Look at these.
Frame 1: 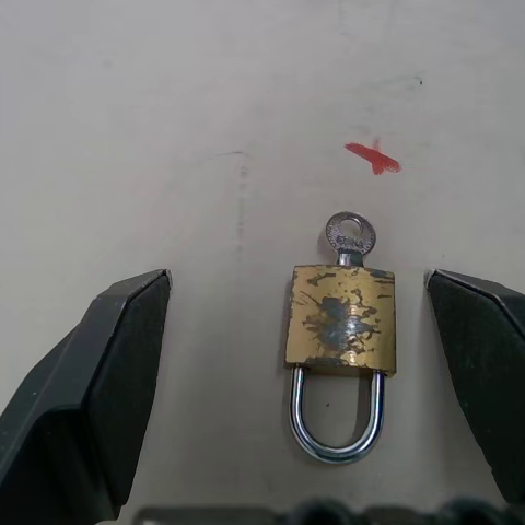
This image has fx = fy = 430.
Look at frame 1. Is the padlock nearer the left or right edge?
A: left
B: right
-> B
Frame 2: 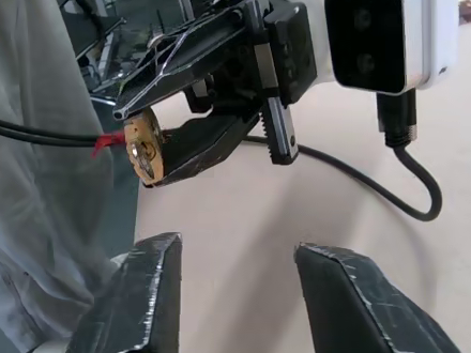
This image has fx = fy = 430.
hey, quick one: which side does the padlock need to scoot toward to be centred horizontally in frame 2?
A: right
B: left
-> A
